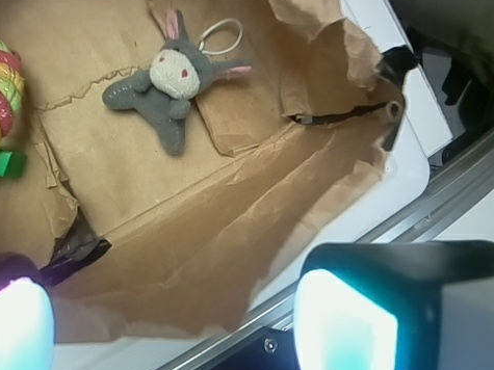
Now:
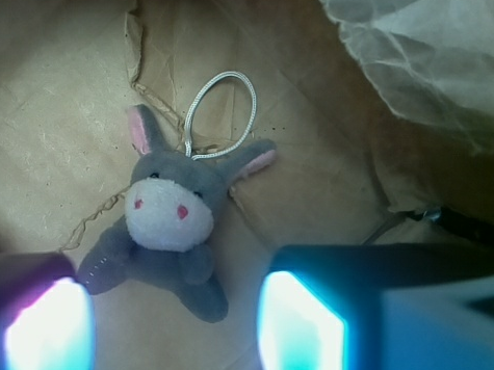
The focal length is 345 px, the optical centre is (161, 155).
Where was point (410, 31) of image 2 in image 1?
out of view
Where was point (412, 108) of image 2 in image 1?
[284, 13]
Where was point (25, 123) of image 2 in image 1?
[68, 9]
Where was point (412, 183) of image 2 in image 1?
[298, 101]
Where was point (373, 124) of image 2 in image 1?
[286, 66]
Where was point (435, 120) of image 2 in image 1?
[292, 19]
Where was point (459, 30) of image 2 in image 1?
out of view
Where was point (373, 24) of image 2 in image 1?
out of view
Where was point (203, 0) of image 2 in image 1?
out of view
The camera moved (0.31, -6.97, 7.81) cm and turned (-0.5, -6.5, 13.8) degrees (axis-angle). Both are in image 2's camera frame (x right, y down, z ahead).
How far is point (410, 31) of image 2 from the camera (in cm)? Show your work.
Same point in image 1: out of view, so can't triangulate
Depth by eye ≈ 6.1 cm
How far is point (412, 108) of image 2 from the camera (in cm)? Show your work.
Same point in image 1: (284, 13)
Lens distortion: too large to triangulate
Depth by eye ≈ 6.9 cm
